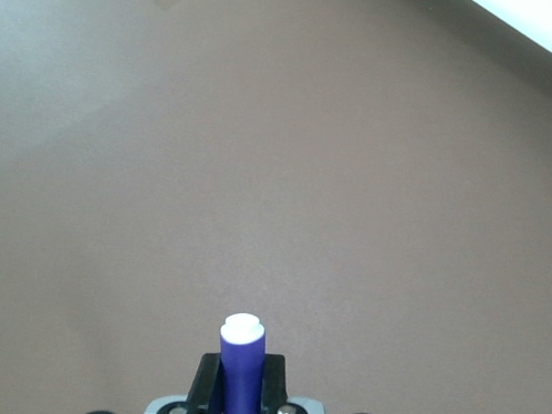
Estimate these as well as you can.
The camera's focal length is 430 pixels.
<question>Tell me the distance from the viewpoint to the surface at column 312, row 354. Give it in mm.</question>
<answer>314 mm.</answer>
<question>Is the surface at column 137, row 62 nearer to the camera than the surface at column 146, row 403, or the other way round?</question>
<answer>The surface at column 146, row 403.</answer>
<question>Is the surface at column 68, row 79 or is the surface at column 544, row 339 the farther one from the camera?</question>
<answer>The surface at column 68, row 79.</answer>
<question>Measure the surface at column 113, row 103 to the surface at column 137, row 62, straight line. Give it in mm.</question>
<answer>57 mm.</answer>
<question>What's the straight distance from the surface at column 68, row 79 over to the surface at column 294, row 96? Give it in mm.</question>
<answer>230 mm.</answer>
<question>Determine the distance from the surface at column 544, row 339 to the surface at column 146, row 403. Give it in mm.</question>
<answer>299 mm.</answer>
